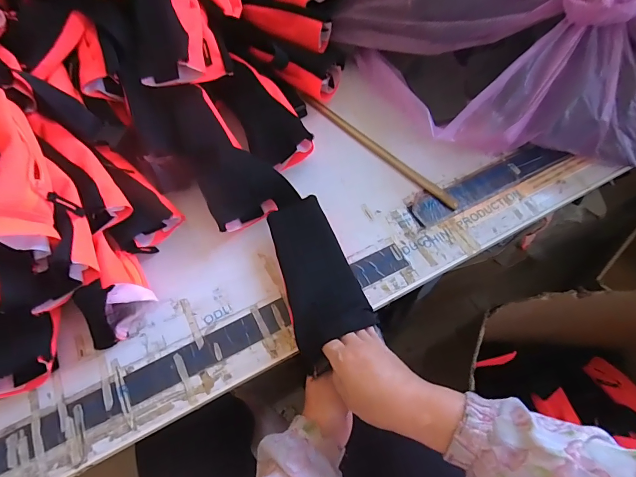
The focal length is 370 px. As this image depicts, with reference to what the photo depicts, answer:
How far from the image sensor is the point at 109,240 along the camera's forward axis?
0.484 m

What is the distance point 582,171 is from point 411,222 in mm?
289

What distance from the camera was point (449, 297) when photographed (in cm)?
128.5

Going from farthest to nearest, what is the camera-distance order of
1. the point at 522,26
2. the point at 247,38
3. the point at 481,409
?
1. the point at 247,38
2. the point at 522,26
3. the point at 481,409

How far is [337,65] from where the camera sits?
0.630 meters

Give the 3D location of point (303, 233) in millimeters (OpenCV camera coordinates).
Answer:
(-20, -6, 499)

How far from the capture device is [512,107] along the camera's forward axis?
526 millimetres

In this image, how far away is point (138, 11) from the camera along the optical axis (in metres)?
0.546

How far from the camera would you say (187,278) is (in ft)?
1.681

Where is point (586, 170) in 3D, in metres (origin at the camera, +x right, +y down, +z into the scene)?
(0.418, -0.106, 0.575)

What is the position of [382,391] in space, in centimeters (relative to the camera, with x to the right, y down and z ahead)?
(6.1, 14.4, 34.6)

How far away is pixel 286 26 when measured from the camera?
63.7cm

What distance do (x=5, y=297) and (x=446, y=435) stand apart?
484 mm

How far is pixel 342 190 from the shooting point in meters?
0.578

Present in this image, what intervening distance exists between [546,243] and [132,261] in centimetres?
117.9

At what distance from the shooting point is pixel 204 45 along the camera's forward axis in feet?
1.884

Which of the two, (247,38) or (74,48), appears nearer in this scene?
(74,48)

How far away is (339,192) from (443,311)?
877 mm

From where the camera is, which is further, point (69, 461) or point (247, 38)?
point (247, 38)

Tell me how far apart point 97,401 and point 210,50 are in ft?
1.705

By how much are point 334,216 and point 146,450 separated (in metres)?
0.421

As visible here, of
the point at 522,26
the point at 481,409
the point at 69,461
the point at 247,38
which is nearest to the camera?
the point at 481,409
